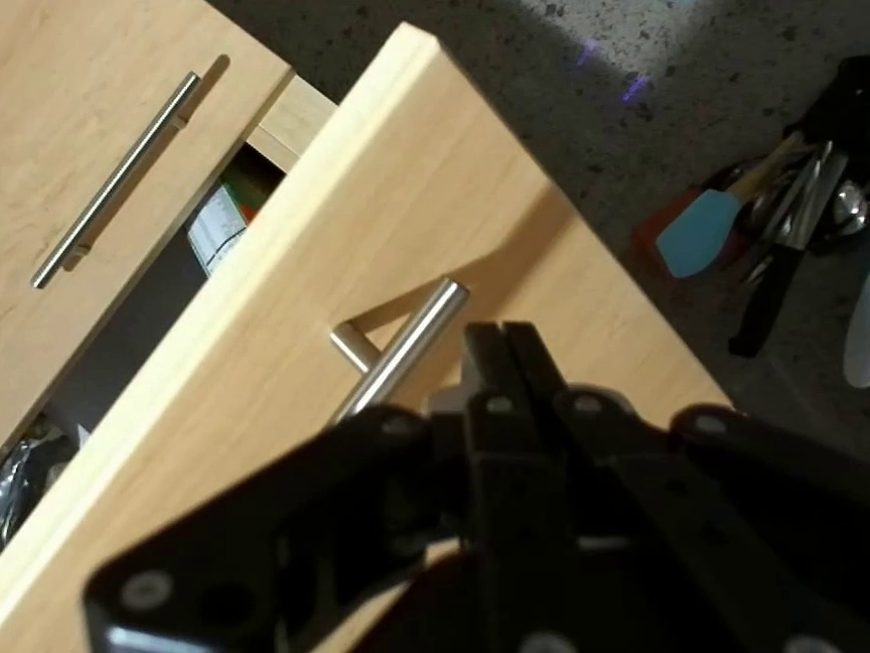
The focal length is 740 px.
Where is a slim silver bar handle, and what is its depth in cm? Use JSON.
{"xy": [168, 117], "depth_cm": 55.7}
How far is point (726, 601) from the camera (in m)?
0.076
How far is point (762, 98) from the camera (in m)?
0.785
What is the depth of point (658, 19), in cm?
81.4
